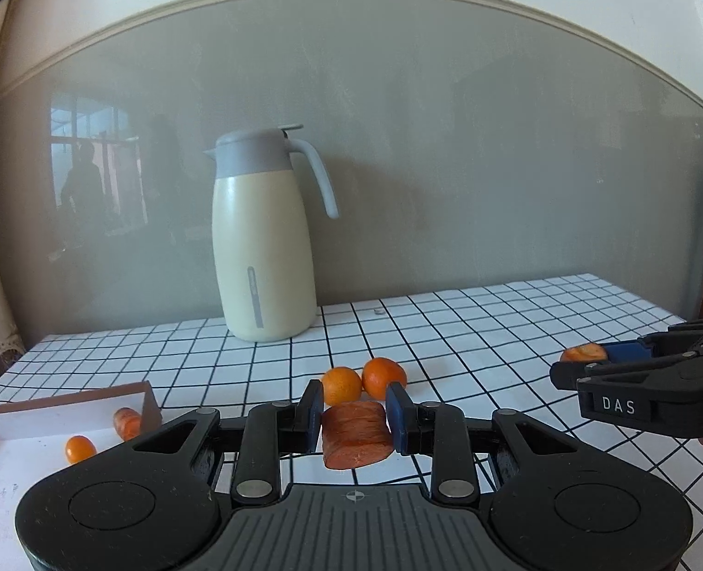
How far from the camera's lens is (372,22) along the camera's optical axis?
0.452 meters

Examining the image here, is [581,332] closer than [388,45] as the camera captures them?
Yes

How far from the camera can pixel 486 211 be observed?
0.573 metres

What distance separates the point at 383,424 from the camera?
0.122 m

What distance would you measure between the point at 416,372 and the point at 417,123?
1.292 ft

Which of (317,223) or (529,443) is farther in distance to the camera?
(317,223)

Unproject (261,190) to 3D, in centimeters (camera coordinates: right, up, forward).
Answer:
(-10.7, 11.5, 39.4)

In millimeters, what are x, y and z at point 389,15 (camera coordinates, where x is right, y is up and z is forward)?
(62, 462, 450)

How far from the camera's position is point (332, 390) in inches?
11.54

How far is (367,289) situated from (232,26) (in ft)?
1.685

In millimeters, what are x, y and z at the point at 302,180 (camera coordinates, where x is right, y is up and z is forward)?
(-75, 160, 506)

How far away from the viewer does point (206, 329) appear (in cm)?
49.3

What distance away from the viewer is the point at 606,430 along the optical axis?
0.742ft

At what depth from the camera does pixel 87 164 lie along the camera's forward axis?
17.55 inches

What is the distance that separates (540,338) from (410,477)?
10.98 inches

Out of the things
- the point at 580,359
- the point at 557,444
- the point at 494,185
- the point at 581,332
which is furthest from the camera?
the point at 494,185

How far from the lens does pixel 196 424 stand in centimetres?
8.4

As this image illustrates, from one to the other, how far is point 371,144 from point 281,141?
170 mm

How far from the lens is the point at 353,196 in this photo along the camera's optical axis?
1.757 feet

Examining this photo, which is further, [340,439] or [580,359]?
[580,359]

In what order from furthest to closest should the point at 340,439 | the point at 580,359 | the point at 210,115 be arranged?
the point at 210,115, the point at 580,359, the point at 340,439

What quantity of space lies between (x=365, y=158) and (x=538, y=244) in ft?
1.230

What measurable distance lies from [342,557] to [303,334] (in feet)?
1.393
